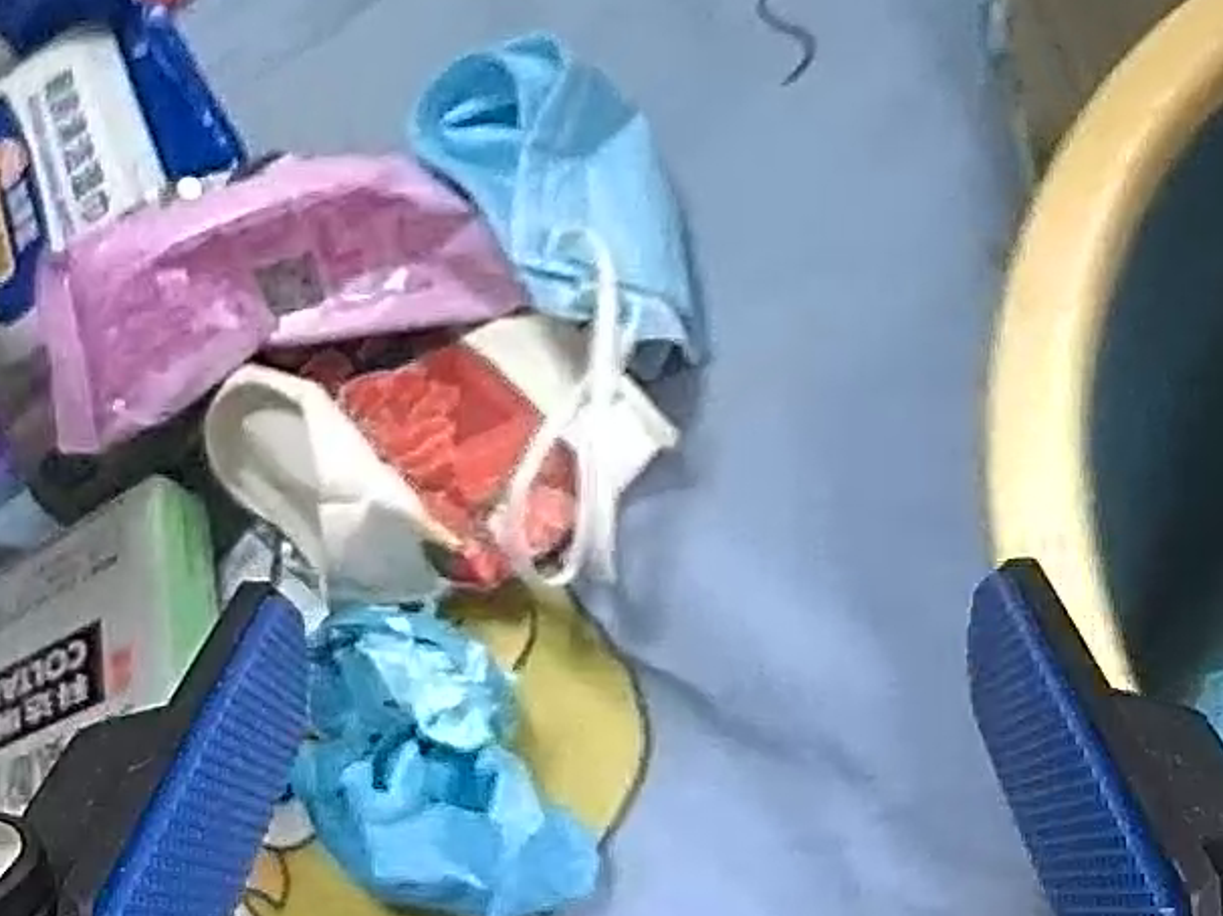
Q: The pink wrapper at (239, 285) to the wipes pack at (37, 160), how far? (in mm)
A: 82
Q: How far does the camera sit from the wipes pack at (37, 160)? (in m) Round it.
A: 0.28
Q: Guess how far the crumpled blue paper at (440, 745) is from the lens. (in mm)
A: 195
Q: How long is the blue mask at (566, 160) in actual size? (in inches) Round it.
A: 3
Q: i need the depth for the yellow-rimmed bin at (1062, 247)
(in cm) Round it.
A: 21
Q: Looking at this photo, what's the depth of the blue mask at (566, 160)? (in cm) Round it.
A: 25
